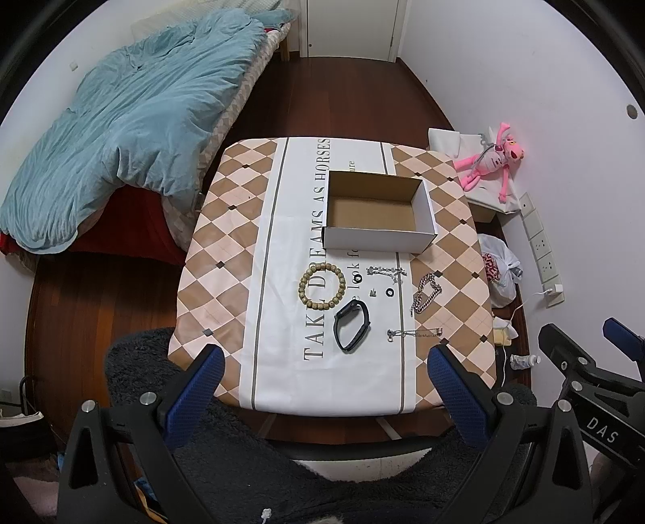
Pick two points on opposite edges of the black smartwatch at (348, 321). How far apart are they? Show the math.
Actual size ≈ 5.4 cm
Edge pixels: (338, 311), (363, 336)
Apparent size = √((363 − 338)² + (336 − 311)²) = 35 px
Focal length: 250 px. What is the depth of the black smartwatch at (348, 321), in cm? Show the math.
Distance = focal length × actual size ÷ apparent size = 250 × 5.4 ÷ 35 = 38.6 cm
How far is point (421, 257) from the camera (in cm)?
42.0
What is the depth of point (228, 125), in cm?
61.8
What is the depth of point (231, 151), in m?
0.515
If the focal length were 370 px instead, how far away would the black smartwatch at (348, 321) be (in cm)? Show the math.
Distance = focal length × actual size ÷ apparent size = 370 × 5.4 ÷ 35 = 57.1 cm
